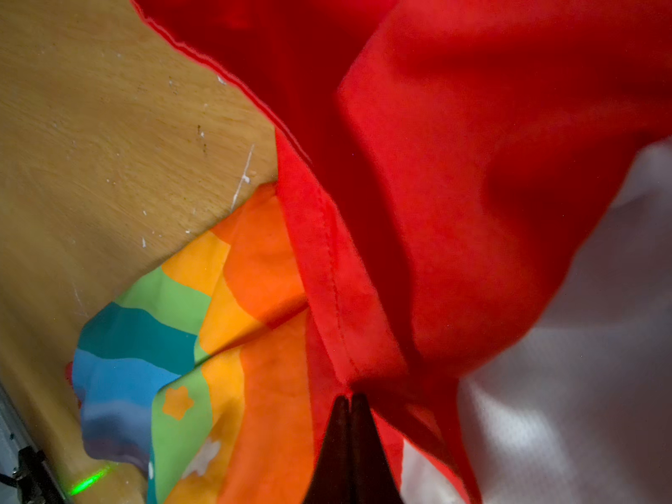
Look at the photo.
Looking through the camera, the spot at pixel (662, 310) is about 72 mm away.
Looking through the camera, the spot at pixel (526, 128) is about 76 mm away.
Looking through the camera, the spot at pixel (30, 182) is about 315 mm away.
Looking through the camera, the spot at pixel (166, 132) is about 188 mm away.
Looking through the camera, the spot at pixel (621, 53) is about 69 mm away.
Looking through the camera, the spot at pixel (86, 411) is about 222 mm away.
